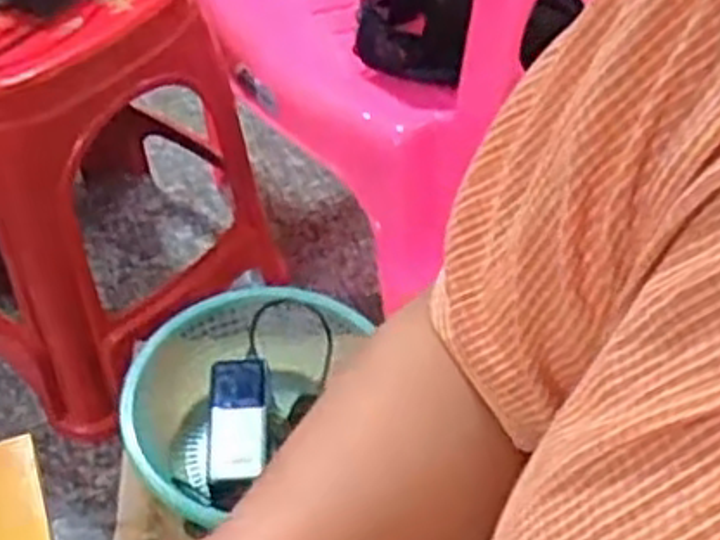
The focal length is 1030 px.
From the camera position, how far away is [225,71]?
1049mm

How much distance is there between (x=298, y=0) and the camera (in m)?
1.130

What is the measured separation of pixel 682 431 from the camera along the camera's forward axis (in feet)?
0.827

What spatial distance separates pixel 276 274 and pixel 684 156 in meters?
0.977

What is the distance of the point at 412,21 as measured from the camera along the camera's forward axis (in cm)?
111.8

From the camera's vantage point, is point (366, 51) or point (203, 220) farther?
point (203, 220)

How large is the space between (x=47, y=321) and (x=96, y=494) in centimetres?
18.4

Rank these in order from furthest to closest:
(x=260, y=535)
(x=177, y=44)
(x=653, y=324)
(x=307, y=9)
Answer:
(x=307, y=9) > (x=177, y=44) > (x=260, y=535) > (x=653, y=324)

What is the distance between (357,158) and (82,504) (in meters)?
0.446

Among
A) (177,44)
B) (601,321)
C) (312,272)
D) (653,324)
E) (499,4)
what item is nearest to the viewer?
(653,324)

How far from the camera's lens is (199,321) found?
926 millimetres

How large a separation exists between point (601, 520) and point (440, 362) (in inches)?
5.59

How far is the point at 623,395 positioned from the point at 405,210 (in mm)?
788

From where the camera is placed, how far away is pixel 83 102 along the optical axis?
89.9cm

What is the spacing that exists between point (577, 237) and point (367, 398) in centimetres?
12.1

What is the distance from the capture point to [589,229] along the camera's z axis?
0.307 metres

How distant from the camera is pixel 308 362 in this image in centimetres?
95.8

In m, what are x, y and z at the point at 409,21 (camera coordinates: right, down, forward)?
(0.053, -0.267, 1.108)

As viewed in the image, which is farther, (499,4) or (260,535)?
(499,4)

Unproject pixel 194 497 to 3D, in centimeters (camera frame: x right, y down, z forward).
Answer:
(-13.2, 18.2, 83.0)

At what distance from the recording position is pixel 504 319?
367 millimetres

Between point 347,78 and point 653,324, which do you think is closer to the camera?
point 653,324

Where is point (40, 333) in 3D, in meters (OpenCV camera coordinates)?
(-0.318, 0.063, 1.035)
